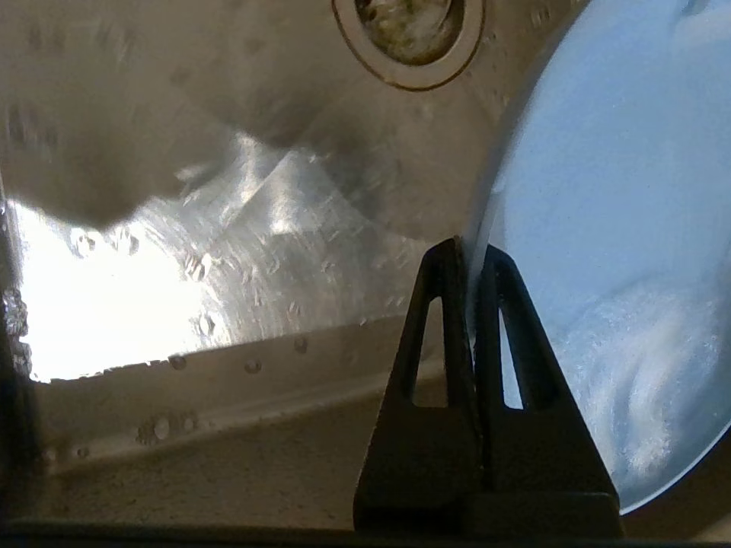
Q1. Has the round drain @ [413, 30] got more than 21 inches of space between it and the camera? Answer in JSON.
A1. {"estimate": false}

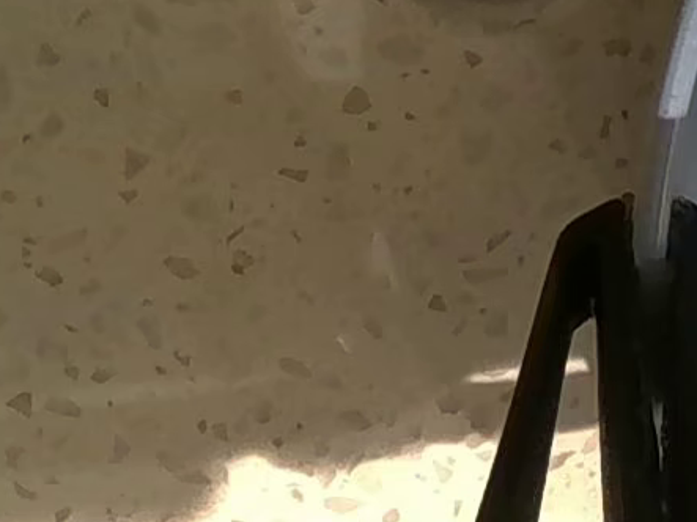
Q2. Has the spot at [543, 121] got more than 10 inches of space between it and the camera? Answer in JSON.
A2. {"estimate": false}

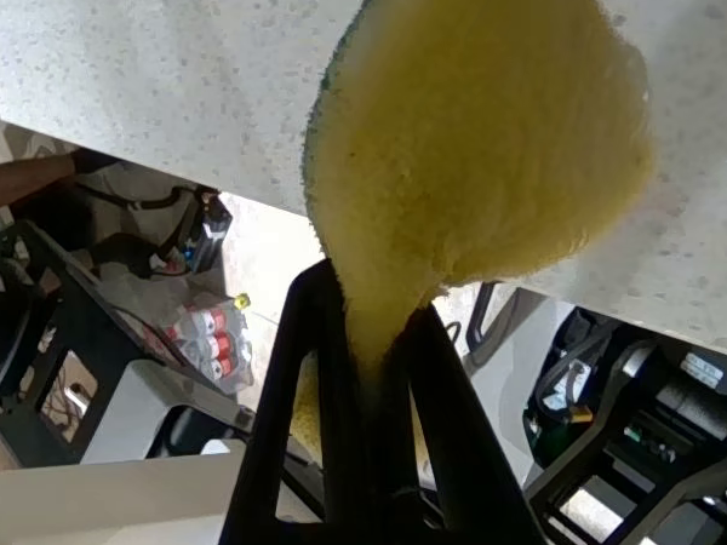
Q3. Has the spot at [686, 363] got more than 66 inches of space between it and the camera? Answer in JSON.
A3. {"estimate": false}

